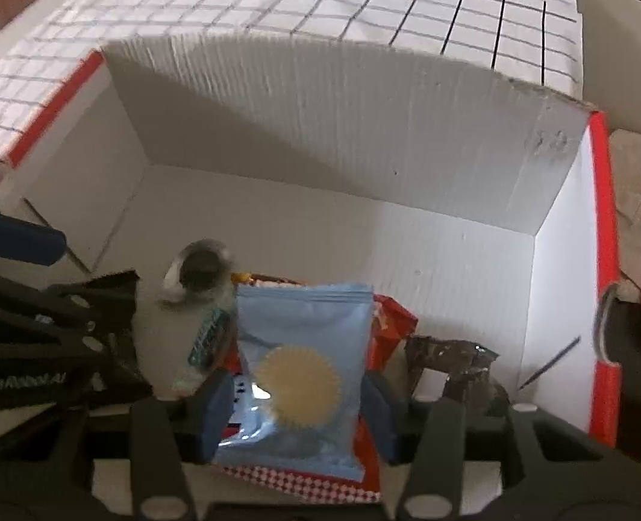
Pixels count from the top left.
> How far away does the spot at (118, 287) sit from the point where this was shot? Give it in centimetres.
23.5
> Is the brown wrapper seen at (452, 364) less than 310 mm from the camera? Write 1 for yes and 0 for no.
1
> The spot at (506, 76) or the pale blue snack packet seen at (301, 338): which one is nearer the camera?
pale blue snack packet seen at (301, 338)
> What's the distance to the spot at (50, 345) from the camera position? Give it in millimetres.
104
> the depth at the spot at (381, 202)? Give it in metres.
0.278
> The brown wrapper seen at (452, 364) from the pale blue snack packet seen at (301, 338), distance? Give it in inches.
3.1
